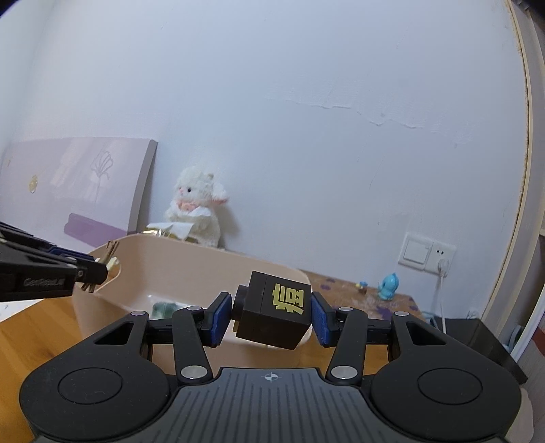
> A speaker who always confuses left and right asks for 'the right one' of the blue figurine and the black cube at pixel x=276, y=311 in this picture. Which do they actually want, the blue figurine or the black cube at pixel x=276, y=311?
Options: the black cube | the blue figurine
the black cube
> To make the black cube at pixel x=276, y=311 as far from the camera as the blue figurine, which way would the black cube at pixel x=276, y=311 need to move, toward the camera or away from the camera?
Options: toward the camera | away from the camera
away from the camera
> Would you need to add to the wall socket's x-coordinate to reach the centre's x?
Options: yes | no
no
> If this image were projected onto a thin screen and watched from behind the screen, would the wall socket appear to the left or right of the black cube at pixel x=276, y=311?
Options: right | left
left
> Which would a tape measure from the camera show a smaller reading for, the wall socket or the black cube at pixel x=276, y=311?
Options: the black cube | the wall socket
the black cube
